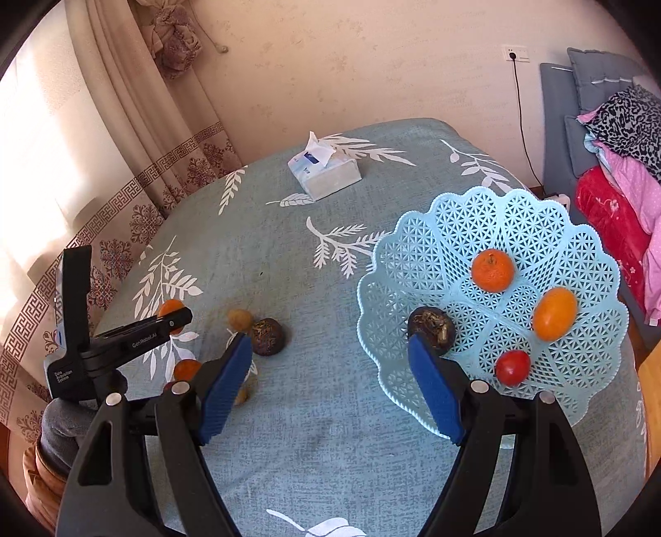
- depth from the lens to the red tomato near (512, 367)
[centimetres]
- 12.9 centimetres
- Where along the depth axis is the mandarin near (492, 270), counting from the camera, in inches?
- 6.8 inches
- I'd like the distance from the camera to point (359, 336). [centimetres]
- 16.1 centimetres
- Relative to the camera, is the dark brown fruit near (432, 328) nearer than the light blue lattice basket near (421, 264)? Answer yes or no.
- yes
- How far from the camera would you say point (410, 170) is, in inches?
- 14.7 inches
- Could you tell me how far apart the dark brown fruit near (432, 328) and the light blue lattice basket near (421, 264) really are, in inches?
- 2.8 inches
